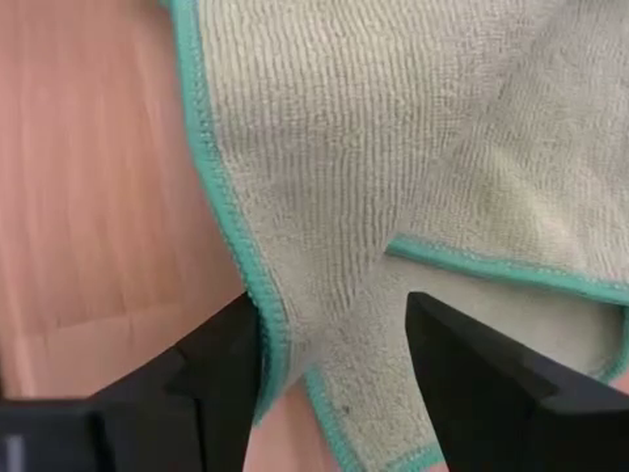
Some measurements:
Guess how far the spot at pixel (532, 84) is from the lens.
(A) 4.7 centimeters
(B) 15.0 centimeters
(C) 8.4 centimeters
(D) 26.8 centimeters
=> B
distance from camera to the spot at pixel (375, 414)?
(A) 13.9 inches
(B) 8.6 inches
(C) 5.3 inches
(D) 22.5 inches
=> C
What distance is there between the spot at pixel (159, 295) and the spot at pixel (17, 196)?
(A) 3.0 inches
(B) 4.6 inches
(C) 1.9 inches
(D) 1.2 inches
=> C
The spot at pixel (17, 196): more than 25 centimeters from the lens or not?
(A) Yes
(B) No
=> B
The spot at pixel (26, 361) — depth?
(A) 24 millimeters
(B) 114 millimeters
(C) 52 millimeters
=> B
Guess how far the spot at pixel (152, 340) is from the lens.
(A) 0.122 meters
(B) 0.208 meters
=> A
